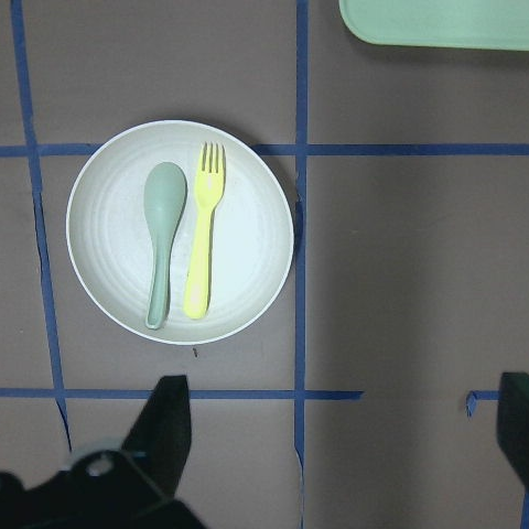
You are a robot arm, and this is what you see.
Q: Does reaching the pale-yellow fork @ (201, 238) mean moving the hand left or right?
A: left
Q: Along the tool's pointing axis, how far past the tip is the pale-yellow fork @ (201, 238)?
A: ~30.6 cm
